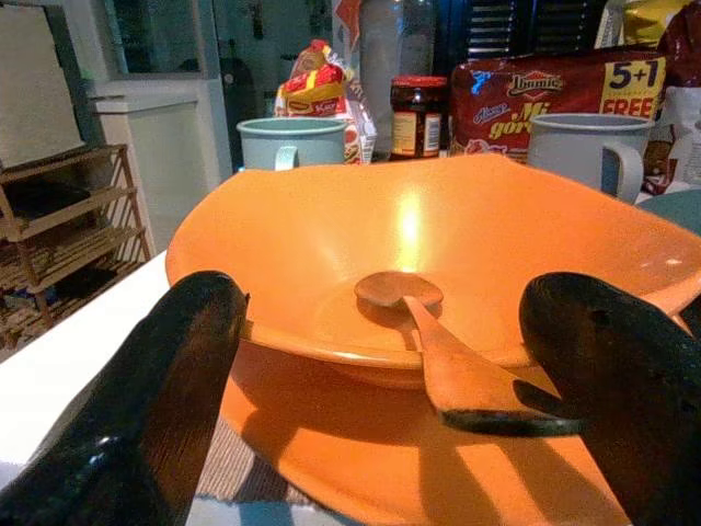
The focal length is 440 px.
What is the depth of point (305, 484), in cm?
11.6
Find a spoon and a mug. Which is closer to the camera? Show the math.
Spoon: at (475, 395), depth ≈ 7.5 cm
Mug: at (593, 148), depth ≈ 29.1 cm
Compare the depths: 7.5 < 29.1
Answer: spoon
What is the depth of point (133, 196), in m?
1.518
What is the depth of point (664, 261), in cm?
14.5
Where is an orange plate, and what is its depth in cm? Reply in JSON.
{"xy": [480, 224], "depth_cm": 22.9}
